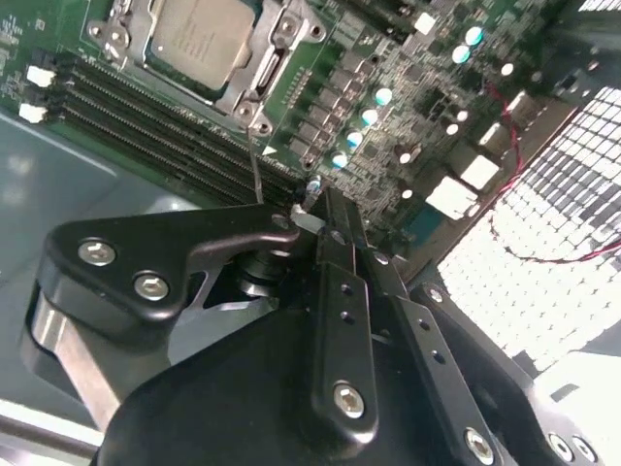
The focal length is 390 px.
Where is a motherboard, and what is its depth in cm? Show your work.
Pixel: (345, 94)
Opposite edges: (23, 118), (498, 118)
Apparent span = 498 - 23 = 475 px
Real span ≈ 24.7 cm
Distance = focal length × real span / apparent span = 390 × 24.7 / 475 = 20.3 cm
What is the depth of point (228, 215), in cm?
10.2
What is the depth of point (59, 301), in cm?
6.7
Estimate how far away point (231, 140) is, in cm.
22.0
